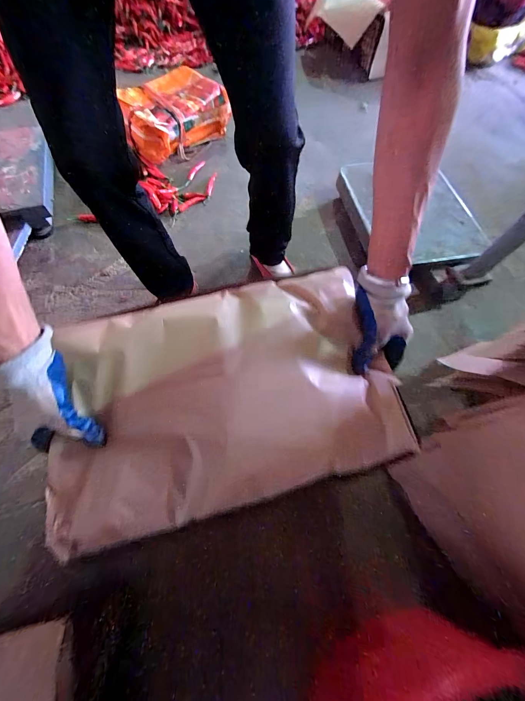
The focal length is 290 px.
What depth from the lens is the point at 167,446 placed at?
347 millimetres

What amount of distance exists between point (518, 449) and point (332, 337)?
29.1 cm

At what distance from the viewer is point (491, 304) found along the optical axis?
2.759ft

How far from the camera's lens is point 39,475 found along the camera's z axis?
605 millimetres

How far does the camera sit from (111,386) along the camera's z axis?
362 millimetres

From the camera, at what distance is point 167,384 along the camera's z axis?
1.209 feet

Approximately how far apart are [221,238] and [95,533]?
769 mm

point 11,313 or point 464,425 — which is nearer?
point 11,313

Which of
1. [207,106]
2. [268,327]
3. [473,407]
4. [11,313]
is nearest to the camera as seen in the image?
[11,313]

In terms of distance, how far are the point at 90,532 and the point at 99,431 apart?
0.332ft

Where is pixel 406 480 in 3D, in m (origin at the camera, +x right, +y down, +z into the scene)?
(0.271, 0.243, 0.595)

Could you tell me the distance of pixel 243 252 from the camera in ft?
2.757

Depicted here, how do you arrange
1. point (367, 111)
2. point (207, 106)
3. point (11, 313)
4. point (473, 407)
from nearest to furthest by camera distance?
point (11, 313) → point (473, 407) → point (207, 106) → point (367, 111)

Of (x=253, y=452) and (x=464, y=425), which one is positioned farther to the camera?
(x=464, y=425)

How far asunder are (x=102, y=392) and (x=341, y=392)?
30.6 cm

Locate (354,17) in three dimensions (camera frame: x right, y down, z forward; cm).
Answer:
(41.1, -149.1, 116.9)

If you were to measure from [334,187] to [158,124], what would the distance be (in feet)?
2.659

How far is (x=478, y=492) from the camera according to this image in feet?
1.587

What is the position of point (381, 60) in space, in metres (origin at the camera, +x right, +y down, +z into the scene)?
(0.516, -1.263, 1.164)

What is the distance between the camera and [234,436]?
350mm

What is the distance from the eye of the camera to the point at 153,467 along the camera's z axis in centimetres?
34.0

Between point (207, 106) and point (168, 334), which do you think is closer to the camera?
point (168, 334)

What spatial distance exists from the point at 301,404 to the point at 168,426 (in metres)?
0.166
